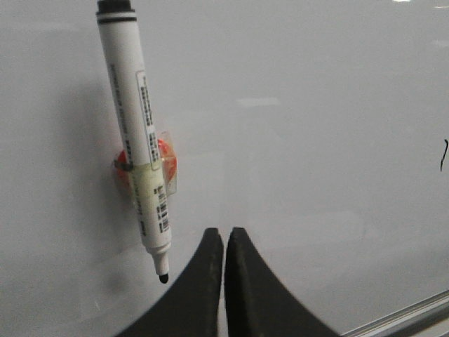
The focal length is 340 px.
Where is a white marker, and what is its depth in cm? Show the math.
Location: (137, 140)
Edges: (123, 143), (155, 136)
Apparent size = √((155 - 123)² + (143 - 136)²) = 33 px
Real size ≈ 1.4 cm
Depth = focal length · real size / apparent size = 340 · 1.4 / 33 = 14.4 cm
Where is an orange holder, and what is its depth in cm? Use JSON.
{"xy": [165, 158], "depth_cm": 16.8}
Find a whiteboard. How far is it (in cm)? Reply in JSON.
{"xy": [316, 105], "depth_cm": 22.4}
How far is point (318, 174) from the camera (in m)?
0.238
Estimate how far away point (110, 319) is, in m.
0.203
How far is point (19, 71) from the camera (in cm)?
15.3
